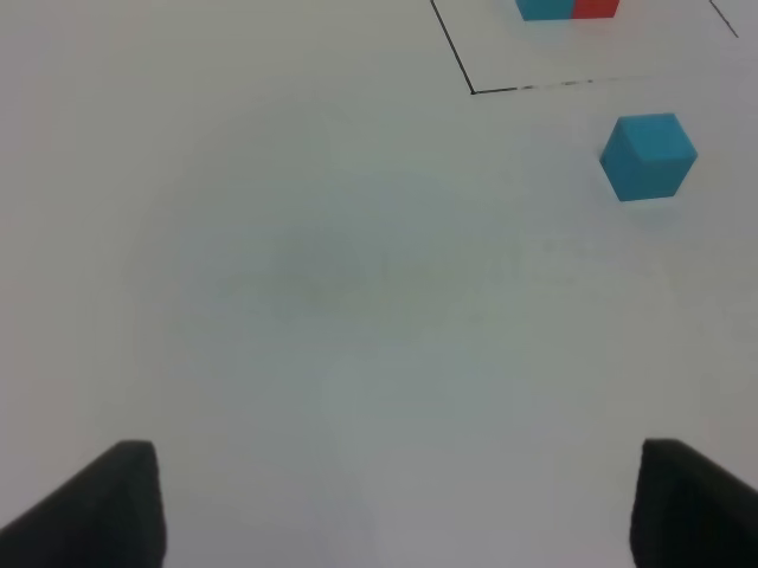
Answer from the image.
Along the direction of approach, how far does the blue cube lie ahead of the tips? Answer in millimeters.
337 mm

left/right distance from the fingertips to the blue cube
Answer in millimeters.
right: 159 mm

